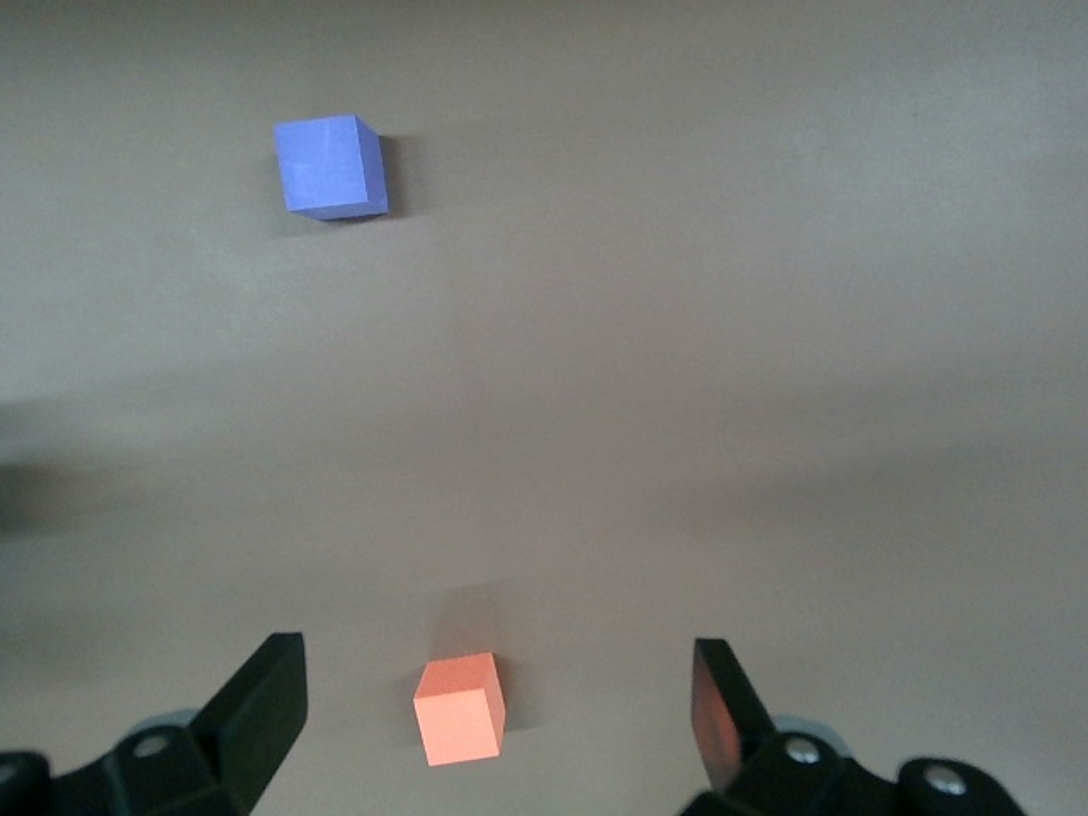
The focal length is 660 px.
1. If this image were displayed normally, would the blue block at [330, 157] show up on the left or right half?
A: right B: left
B
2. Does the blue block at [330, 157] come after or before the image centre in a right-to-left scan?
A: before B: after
B
